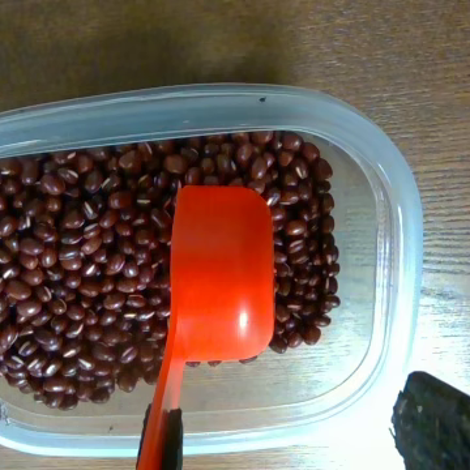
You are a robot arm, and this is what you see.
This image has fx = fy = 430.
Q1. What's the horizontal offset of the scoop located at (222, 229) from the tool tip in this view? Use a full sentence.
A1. Compared with the fingertips, the scoop sits off to the side by 0.6 cm to the right.

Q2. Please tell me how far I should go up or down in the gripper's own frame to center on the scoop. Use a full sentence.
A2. In the gripper frame, the vertical correction needed to align with the scoop is 2.1 cm up.

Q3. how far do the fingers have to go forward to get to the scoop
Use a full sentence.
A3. In the gripper's forward direction, the gap from the tips to the scoop measures 4.2 cm.

